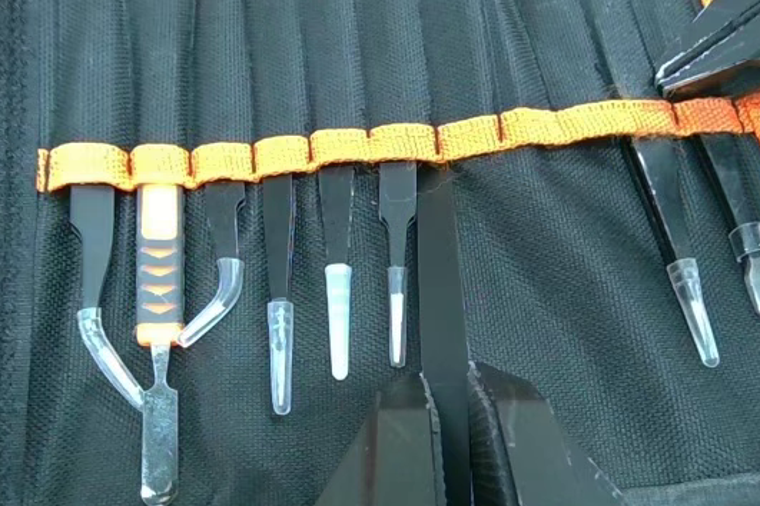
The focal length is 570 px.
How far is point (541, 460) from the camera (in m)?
0.068
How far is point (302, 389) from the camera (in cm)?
11.4
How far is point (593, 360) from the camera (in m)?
0.118
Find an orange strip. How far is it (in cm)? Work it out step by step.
Location: (75, 163)
Opposite edges: (38, 173), (737, 118)
Span in pixels = sqrt((737 - 38)^2 + (173 - 118)^2) = 701 px
Physical span: about 16.2 cm
Depth = focal length * physical span / span in pixels = 570 * 16.2 / 701 = 13.2 cm
